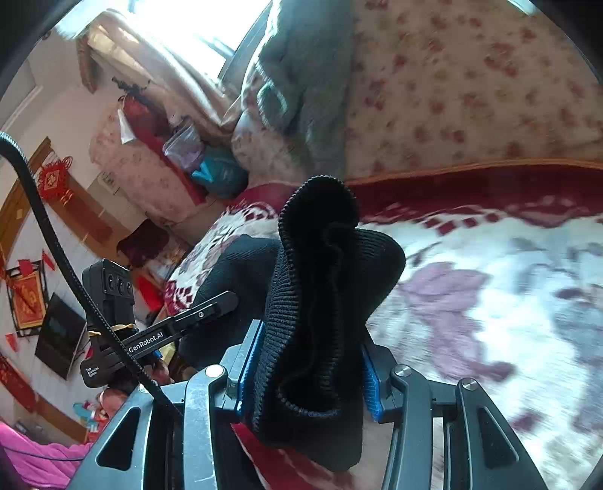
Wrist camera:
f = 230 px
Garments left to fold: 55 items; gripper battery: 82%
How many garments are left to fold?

There are 55 items left to fold.

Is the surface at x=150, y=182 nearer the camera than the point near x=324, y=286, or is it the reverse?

point near x=324, y=286

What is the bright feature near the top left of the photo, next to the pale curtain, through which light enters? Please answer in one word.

Window

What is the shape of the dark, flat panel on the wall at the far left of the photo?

The dark panel is rectangular.

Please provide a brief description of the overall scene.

The photo shows a tilted view of a lived-in room, with a gripper holding a black, ribbed knit item above a floral-patterned bedcover. A second device, labelled GenRobot.AI, is visible at the left. Patterned fabric covers the wall behind, and red decorations hang in the background.

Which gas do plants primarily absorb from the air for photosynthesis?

Carbon dioxide

